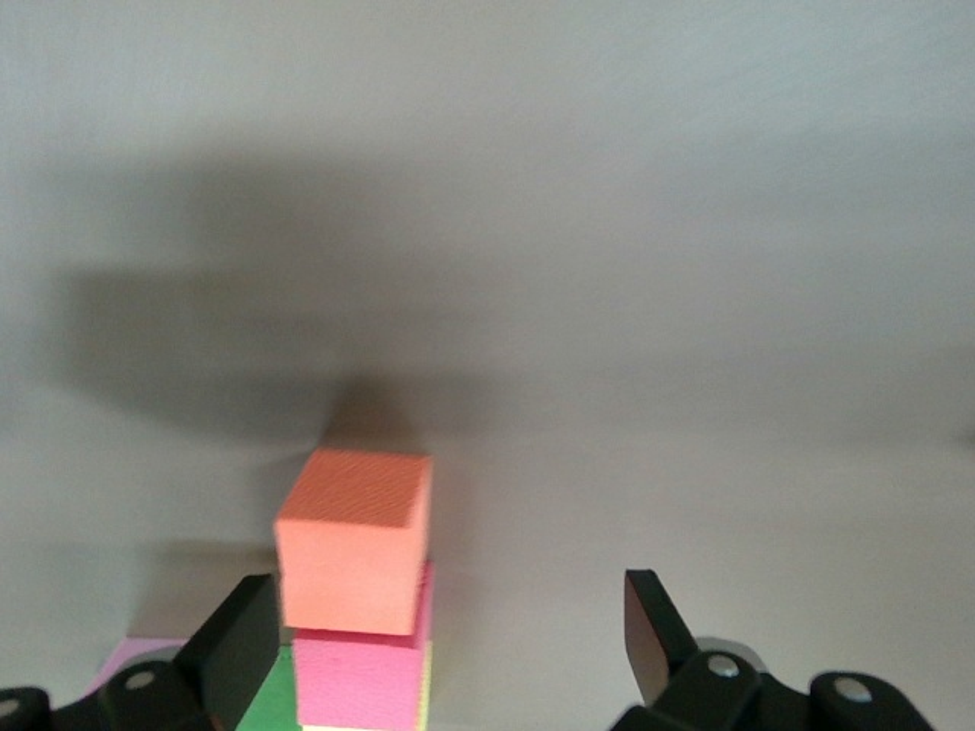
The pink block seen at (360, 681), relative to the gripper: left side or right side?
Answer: left
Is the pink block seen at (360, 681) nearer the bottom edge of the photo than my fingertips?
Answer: yes
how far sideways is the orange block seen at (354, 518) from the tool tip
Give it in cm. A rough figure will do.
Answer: left by 4 cm
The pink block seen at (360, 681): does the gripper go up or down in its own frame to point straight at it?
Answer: down
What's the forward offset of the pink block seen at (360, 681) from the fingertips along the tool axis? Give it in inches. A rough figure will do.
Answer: 4 in
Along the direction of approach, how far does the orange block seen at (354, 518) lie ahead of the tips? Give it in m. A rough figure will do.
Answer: 0.08 m
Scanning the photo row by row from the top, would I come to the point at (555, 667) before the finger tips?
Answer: no
